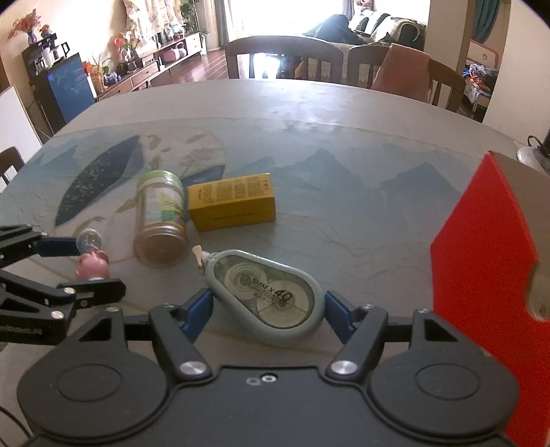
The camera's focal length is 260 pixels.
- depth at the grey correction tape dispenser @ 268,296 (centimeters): 13
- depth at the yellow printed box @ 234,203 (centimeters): 20
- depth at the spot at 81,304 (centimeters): 12
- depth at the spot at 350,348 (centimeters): 6
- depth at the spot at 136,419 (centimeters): 4
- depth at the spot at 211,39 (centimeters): 339
